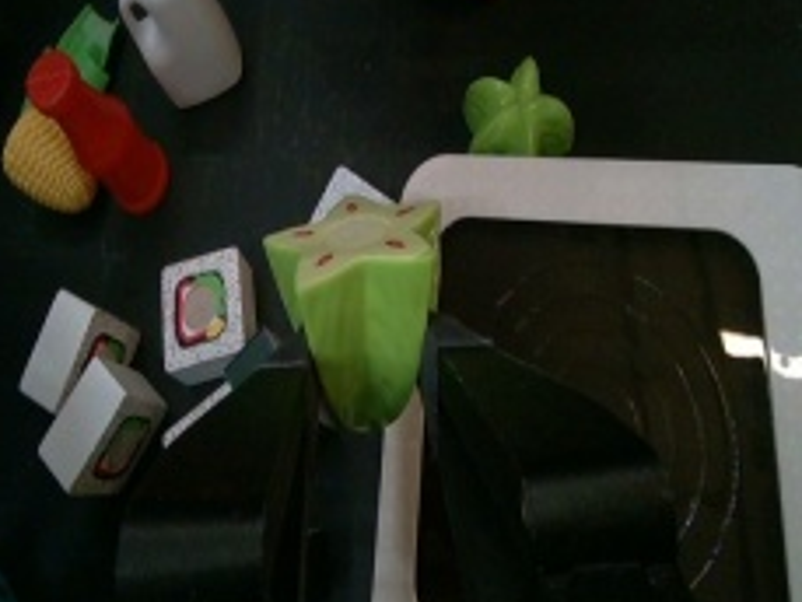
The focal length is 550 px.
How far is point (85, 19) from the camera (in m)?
0.294
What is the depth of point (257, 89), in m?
0.265
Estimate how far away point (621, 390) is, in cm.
17.6
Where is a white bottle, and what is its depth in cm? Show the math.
Location: (173, 19)
Endpoints: (137, 46), (216, 1)
Apparent span = sqrt((216 - 137)^2 + (46 - 1)^2) = 91 px
Actual span: about 3.7 cm
Distance from the camera = focal length * actual span / apparent span = 550 * 3.7 / 91 = 22.4 cm
